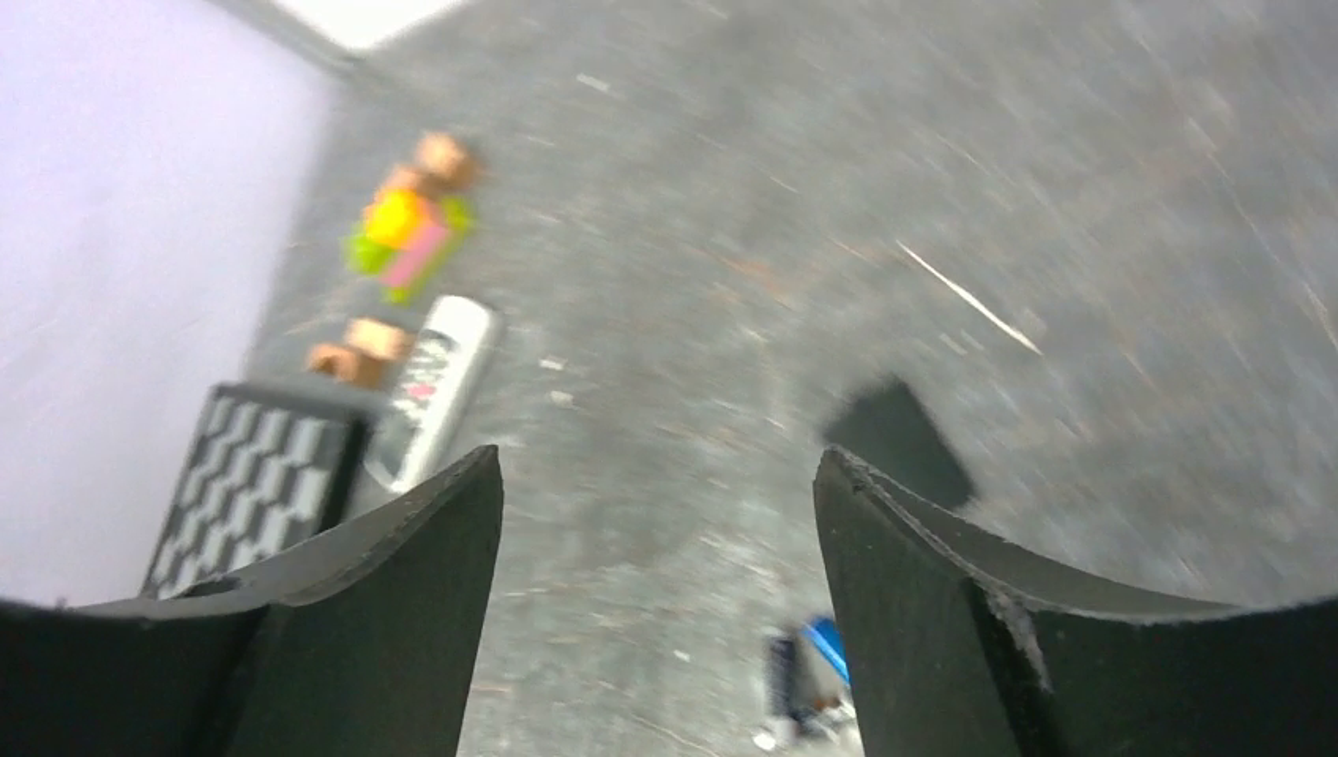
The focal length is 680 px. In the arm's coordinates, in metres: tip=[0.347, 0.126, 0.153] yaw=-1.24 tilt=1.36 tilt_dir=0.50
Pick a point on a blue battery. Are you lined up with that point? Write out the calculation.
Blue battery: at (819, 631)
Going straight down, the gripper lands at: (889, 548)
Offset right in the picture: about -0.029 m
Offset up in the picture: about -0.028 m
Picture right, in the arm's axes = (cos(yaw), sin(yaw)) = (cos(-1.24), sin(-1.24)) = (0.325, -0.946)
Picture up, in the arm's axes = (-sin(yaw), cos(yaw)) = (0.946, 0.325)
Move = offset right * picture right + offset up * picture up = -0.029 * (0.325, -0.946) + (-0.028) * (0.946, 0.325) = (-0.036, 0.018) m
Goal = tip + move = (0.347, 0.126) + (-0.036, 0.018) = (0.311, 0.144) m
Length of the move = sqrt((-0.036)^2 + 0.018^2) = 0.040 m
Lined up (within 0.02 m)? 0.040 >= 0.02, so no
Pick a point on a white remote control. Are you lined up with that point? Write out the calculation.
White remote control: at (448, 355)
Going straight down, the gripper lands at: (889, 548)
Offset right in the picture: about -0.267 m
Offset up in the picture: about 0.149 m
Picture right, in the arm's axes = (cos(yaw), sin(yaw)) = (cos(-1.24), sin(-1.24)) = (0.325, -0.946)
Picture up, in the arm's axes = (-sin(yaw), cos(yaw)) = (0.946, 0.325)
Move = offset right * picture right + offset up * picture up = -0.267 * (0.325, -0.946) + 0.149 * (0.946, 0.325) = (0.054, 0.301) m
Goal = tip + move = (0.347, 0.126) + (0.054, 0.301) = (0.401, 0.427) m
Length of the move = sqrt(0.054^2 + 0.301^2) = 0.306 m
Lined up (within 0.02 m)? 0.306 >= 0.02, so no
